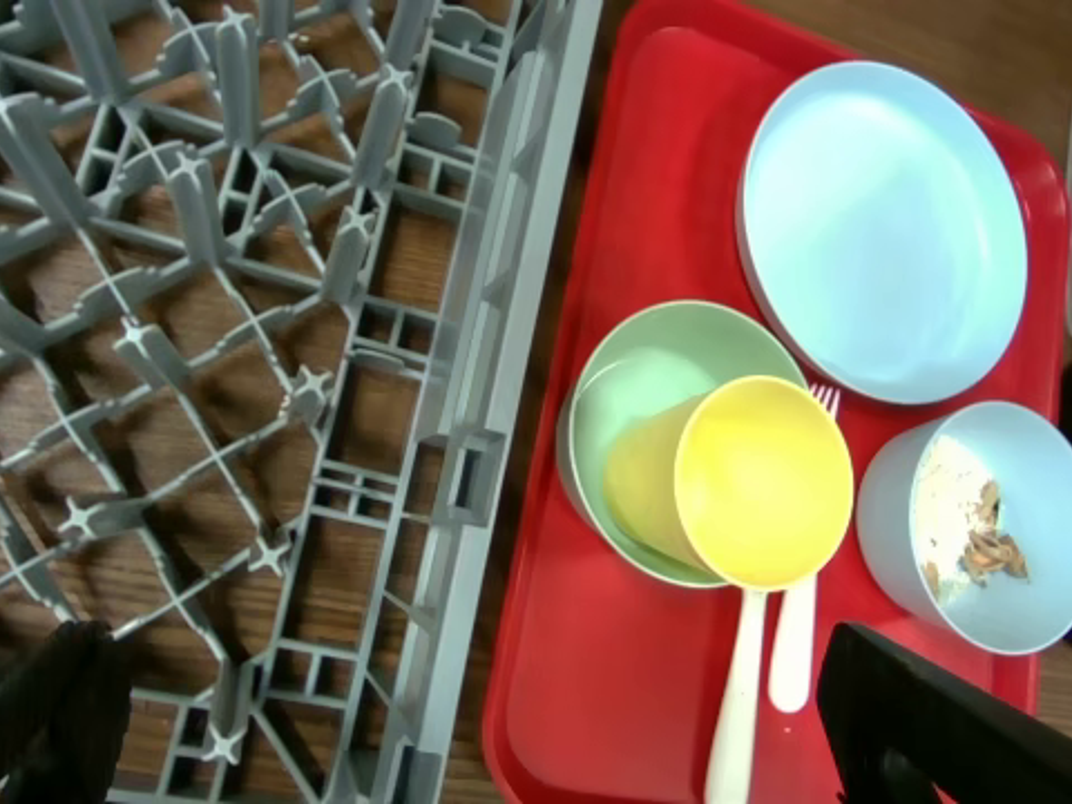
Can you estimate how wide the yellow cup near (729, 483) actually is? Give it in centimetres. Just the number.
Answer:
8.5
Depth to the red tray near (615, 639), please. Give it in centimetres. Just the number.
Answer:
33.2
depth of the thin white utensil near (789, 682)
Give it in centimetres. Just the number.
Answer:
34.5
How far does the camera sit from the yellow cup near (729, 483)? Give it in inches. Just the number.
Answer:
12.6
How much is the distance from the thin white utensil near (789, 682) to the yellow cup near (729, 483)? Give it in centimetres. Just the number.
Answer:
10.8
